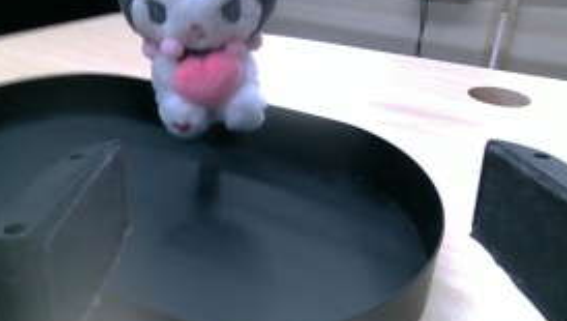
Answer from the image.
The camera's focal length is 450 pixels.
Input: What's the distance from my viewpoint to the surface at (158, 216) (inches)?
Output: 8.7
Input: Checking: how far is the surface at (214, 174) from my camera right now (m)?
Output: 0.256
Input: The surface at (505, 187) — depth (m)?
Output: 0.090
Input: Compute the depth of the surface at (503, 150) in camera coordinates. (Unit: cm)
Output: 9.2
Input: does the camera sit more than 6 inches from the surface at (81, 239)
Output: No.
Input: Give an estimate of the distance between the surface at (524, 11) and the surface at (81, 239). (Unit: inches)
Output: 54.9
